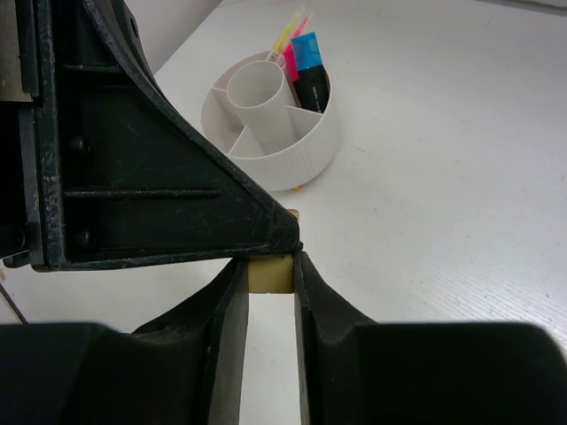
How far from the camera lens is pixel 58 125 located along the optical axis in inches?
3.88

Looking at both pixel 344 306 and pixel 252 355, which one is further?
pixel 252 355

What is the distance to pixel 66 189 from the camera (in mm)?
101

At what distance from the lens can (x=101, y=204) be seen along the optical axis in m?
0.11

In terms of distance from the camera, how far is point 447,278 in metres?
0.34

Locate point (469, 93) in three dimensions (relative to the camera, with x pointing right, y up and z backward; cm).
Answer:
(22.1, 14.5, -41.5)

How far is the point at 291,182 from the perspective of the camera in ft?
1.29

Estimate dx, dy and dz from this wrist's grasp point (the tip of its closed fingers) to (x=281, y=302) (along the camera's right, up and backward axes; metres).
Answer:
(0.001, -0.074, -0.225)

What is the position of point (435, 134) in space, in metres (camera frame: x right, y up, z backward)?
(0.175, 0.094, -0.405)

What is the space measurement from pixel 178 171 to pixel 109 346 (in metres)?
0.09

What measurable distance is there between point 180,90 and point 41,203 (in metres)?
0.51

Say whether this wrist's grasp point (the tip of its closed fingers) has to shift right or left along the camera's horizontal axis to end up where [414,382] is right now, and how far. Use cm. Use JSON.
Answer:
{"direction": "right", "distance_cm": 1.6}

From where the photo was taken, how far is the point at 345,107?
0.46 meters

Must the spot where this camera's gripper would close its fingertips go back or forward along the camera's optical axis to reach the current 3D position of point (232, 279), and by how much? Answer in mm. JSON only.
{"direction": "back", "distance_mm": 39}

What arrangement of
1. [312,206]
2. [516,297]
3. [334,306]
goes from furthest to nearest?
[312,206] > [516,297] > [334,306]

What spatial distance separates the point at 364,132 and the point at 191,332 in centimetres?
40.2

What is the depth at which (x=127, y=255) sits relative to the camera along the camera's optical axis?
11.2 cm

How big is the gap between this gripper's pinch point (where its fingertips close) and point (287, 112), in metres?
0.24

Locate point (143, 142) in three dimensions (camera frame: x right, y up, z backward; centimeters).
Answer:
(-4.6, 2.4, -11.3)

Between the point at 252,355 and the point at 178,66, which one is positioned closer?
the point at 252,355

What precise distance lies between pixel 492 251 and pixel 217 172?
31.5 centimetres

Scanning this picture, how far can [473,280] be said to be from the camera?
0.33 m

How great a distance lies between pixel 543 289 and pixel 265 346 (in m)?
0.27

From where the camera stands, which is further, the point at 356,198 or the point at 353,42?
the point at 353,42

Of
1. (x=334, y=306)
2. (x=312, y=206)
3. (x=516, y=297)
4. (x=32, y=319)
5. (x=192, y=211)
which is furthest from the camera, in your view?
(x=32, y=319)

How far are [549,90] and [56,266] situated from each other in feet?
1.60

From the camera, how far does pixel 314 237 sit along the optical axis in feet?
1.29
